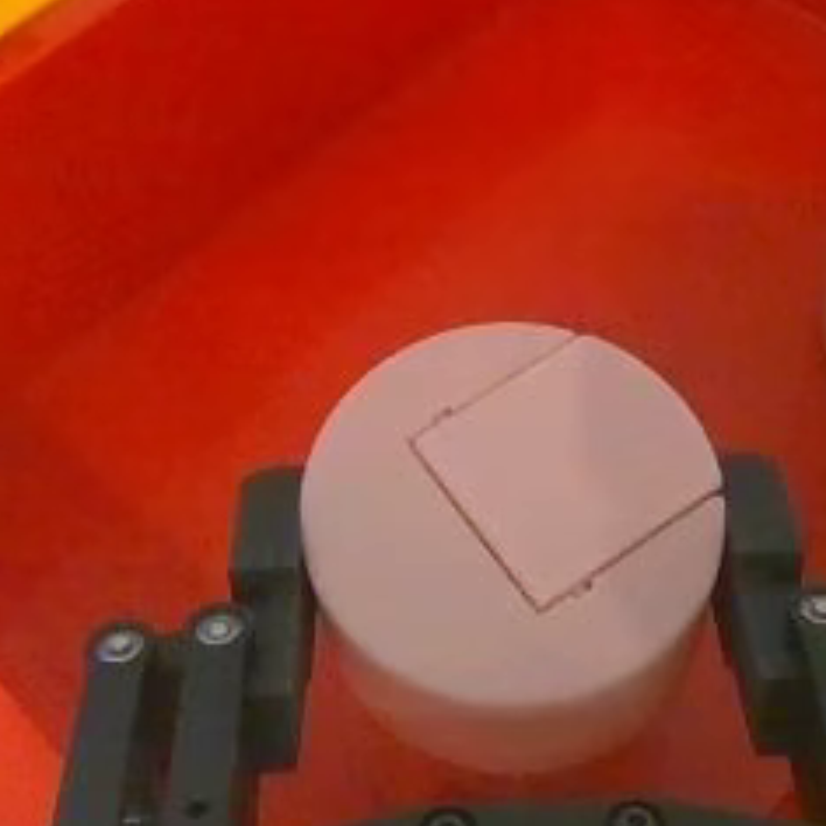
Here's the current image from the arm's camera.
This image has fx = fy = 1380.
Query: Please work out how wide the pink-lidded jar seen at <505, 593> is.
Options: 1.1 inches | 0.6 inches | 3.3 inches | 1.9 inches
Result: 1.9 inches
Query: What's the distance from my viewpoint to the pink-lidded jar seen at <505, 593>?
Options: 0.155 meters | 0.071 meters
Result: 0.155 meters
